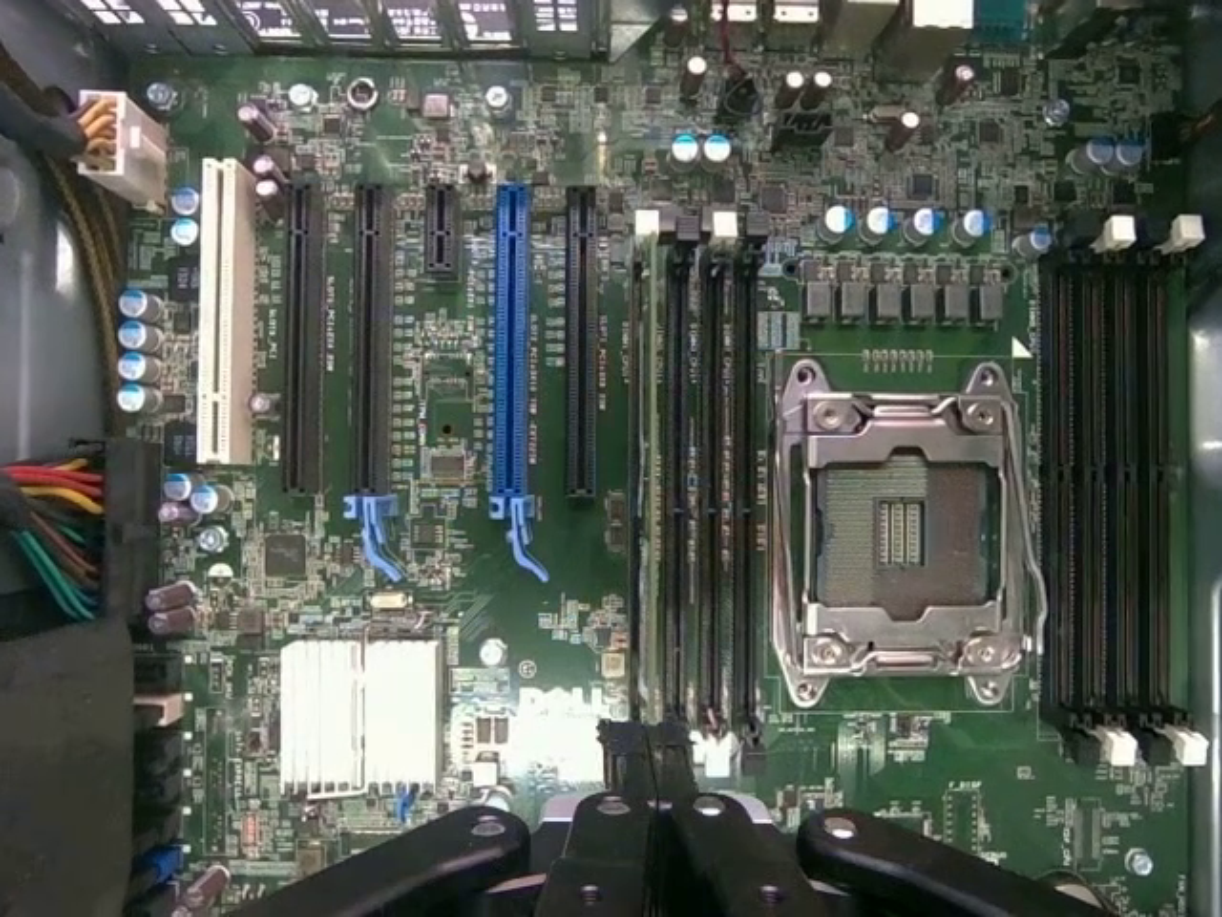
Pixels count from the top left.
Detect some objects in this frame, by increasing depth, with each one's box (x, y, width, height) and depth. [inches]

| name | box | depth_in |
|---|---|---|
| colored wire bundle | [0, 455, 103, 166] | 7.5 |
| white PCI slot | [197, 159, 59, 305] | 8.4 |
| cylindrical capacitor | [116, 382, 48, 33] | 8.5 |
| cylindrical capacitor | [116, 352, 46, 32] | 8.5 |
| blue PCIe slot | [489, 183, 59, 400] | 8.5 |
| cylindrical capacitor | [189, 483, 44, 31] | 8.6 |
| cylindrical capacitor | [237, 101, 40, 42] | 8.6 |
| cylindrical capacitor | [145, 581, 54, 32] | 8.6 |
| cylindrical capacitor | [680, 55, 28, 44] | 8.7 |
| black PCIe slot | [281, 183, 46, 310] | 8.7 |
| cylindrical capacitor | [145, 606, 52, 32] | 8.7 |
| cylindrical capacitor | [775, 71, 33, 38] | 8.7 |
| cylindrical capacitor | [884, 111, 36, 42] | 8.7 |
| black PCIe slot | [351, 185, 42, 310] | 8.8 |
| cylindrical capacitor | [903, 208, 38, 38] | 8.8 |
| cylindrical capacitor | [857, 206, 38, 40] | 8.8 |
| cylindrical capacitor | [817, 204, 38, 41] | 8.9 |
| cylindrical capacitor | [951, 208, 40, 40] | 8.9 |
| cylindrical capacitor | [1065, 138, 50, 38] | 8.9 |
| black PCIe slot | [565, 187, 35, 312] | 8.9 |

